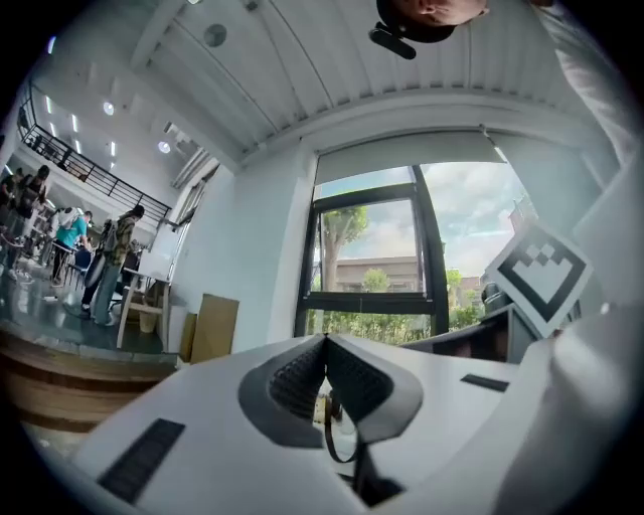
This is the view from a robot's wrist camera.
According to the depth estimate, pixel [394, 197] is 41.9 inches from the camera.
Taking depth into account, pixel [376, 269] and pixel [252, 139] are 85.7 inches apart.
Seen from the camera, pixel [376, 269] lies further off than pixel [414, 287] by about 5.8 inches.
